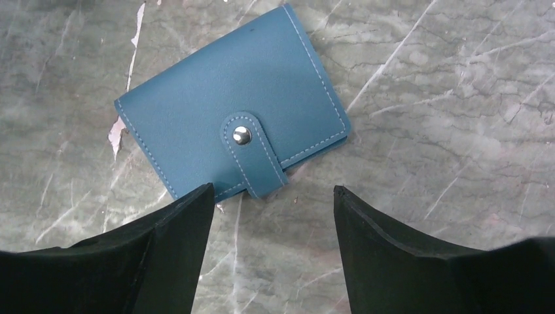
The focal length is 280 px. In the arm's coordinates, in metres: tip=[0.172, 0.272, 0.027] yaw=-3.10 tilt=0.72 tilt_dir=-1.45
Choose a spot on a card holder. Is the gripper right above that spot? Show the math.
Card holder: at (237, 114)
Spot straight below the gripper: (272, 189)
Gap right in the picture ≈ -0.016 m
Gap up in the picture ≈ 0.040 m
Picture right, in the arm's axes = (cos(yaw), sin(yaw)) = (cos(-3.10), sin(-3.10)) = (-0.999, -0.042)
Picture up, in the arm's axes = (-sin(yaw), cos(yaw)) = (0.042, -0.999)
Move = gap right × picture right + gap up × picture up = -0.016 × (-0.999, -0.042) + 0.040 × (0.042, -0.999) = (0.018, -0.039) m
New position = tip + move = (0.172, 0.272) + (0.018, -0.039) = (0.190, 0.233) m
Distance to move = √(0.018² + (-0.039)²) = 0.043 m
Lined up (within 0.02 m)? 0.043 ≥ 0.02, so no
